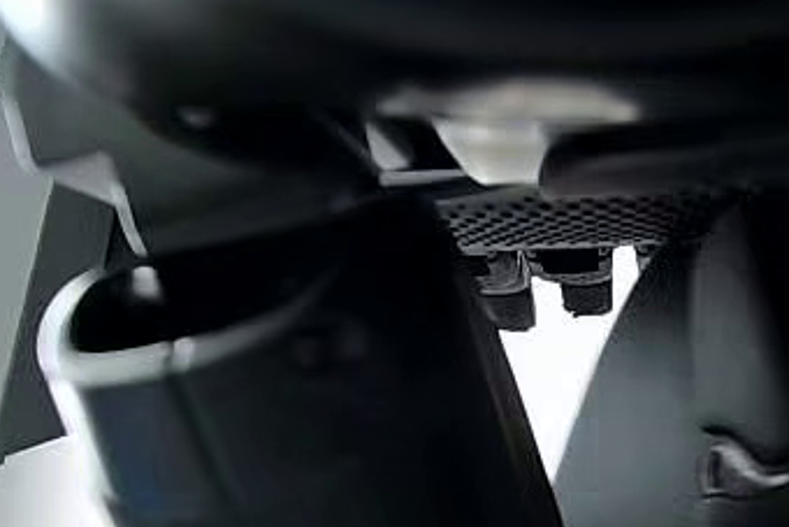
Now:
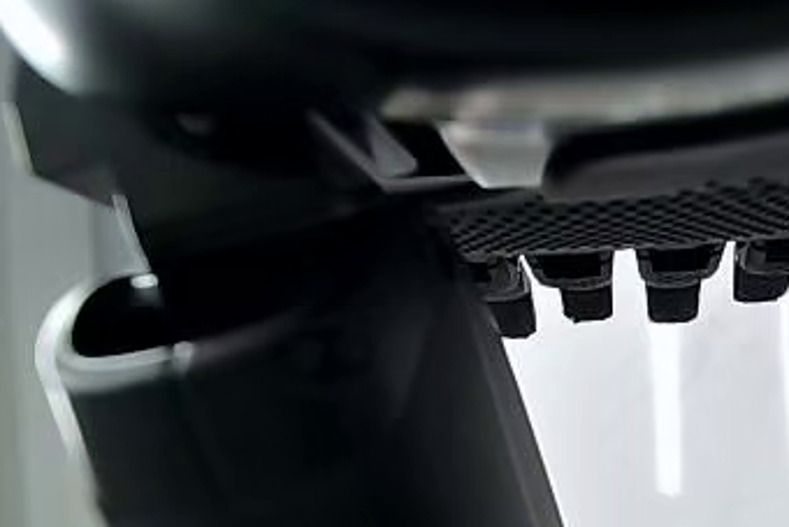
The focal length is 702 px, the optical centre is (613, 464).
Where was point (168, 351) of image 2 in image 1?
on the gripper
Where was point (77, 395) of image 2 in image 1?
on the gripper
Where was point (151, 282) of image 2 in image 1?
on the gripper
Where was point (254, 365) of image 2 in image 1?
on the gripper
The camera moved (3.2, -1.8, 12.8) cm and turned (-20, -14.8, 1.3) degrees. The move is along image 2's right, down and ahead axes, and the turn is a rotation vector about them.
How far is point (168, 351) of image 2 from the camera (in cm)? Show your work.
Match in image 1: it moves with the camera, so can't triangulate
Estimated depth ≈ 5.0 cm
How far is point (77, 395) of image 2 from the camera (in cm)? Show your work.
Match in image 1: it moves with the camera, so can't triangulate
Estimated depth ≈ 4.8 cm
